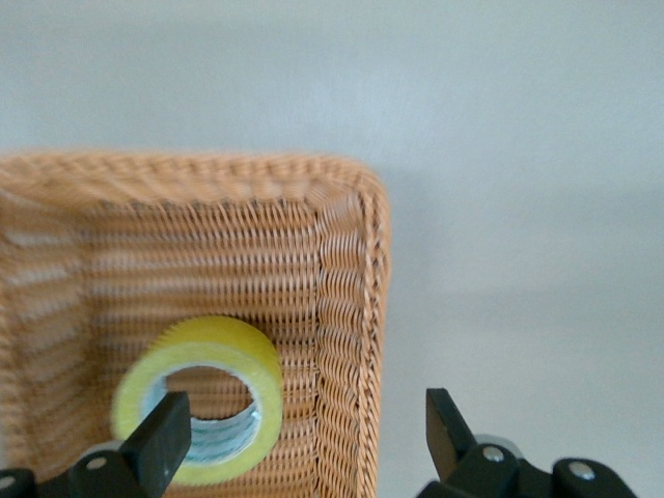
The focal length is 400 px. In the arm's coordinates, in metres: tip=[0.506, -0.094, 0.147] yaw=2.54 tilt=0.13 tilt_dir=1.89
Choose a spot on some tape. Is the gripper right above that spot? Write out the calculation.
Tape: pixel (229, 446)
Where the gripper would land: (298, 293)
Gap right in the picture ≈ -0.055 m
Gap up in the picture ≈ -0.104 m
Picture right, in the arm's axes = (cos(yaw), sin(yaw)) = (cos(2.54), sin(2.54)) = (-0.824, 0.566)
Picture up, in the arm's axes = (-sin(yaw), cos(yaw)) = (-0.566, -0.824)
Move = gap right × picture right + gap up × picture up = -0.055 × (-0.824, 0.566) + (-0.104) × (-0.566, -0.824) = (0.104, 0.055) m
Goal = tip + move = (0.506, -0.094) + (0.104, 0.055) = (0.610, -0.039) m
Length of the move = √(0.104² + 0.055²) = 0.118 m
Lined up (within 0.02 m)? 0.118 ≥ 0.02, so no
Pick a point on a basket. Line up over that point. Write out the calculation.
Basket: pixel (122, 246)
Where the gripper would land: (298, 293)
Gap right in the picture ≈ -0.123 m
Gap up in the picture ≈ 0.040 m
Picture right, in the arm's axes = (cos(yaw), sin(yaw)) = (cos(2.54), sin(2.54)) = (-0.824, 0.566)
Picture up, in the arm's axes = (-sin(yaw), cos(yaw)) = (-0.566, -0.824)
Move = gap right × picture right + gap up × picture up = -0.123 × (-0.824, 0.566) + 0.040 × (-0.566, -0.824) = (0.079, -0.103) m
Goal = tip + move = (0.506, -0.094) + (0.079, -0.103) = (0.585, -0.197) m
Length of the move = √(0.079² + (-0.103)²) = 0.130 m
Lined up before the move (within 0.02 m)? 0.130 ≥ 0.02, so no
